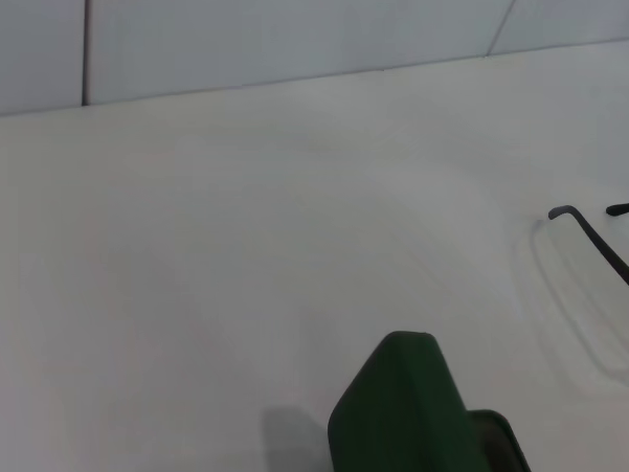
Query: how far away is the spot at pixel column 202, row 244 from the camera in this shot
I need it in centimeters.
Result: 34.4 centimeters
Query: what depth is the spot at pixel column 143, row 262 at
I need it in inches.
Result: 12.8 inches
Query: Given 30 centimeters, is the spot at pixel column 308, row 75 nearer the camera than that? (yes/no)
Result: No
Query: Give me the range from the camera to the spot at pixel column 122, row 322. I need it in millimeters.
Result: 294 millimeters
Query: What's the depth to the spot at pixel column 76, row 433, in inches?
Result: 9.9 inches
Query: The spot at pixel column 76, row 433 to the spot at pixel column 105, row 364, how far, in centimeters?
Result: 3.3 centimeters
